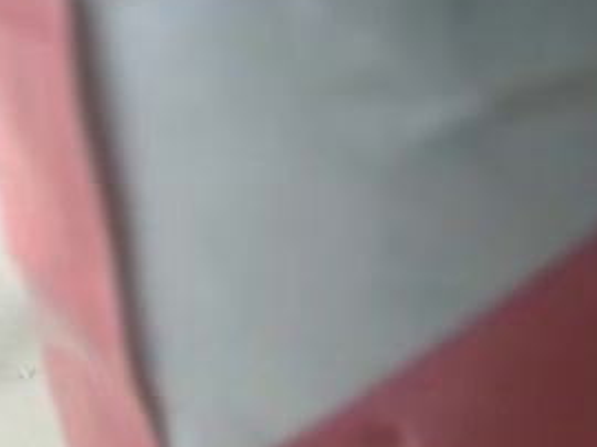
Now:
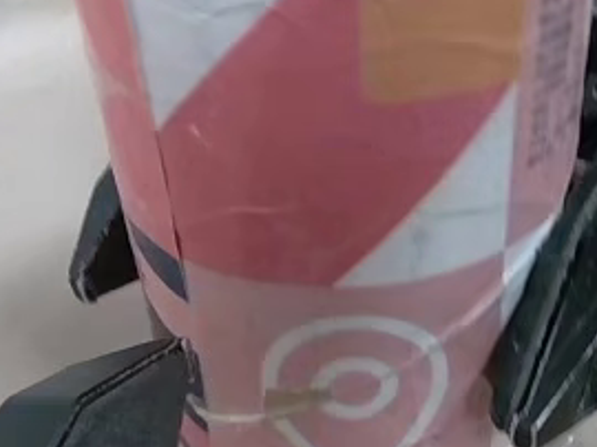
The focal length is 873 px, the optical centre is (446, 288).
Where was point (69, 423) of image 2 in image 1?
on the gripper
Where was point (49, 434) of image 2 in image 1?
on the gripper
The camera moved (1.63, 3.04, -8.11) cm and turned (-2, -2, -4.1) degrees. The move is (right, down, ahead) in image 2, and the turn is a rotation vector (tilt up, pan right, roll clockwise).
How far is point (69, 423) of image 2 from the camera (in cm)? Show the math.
In image 1: it moves with the camera, so can't triangulate
Estimated depth ≈ 7.4 cm
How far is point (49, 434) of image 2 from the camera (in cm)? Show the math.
In image 1: it moves with the camera, so can't triangulate
Estimated depth ≈ 7.2 cm
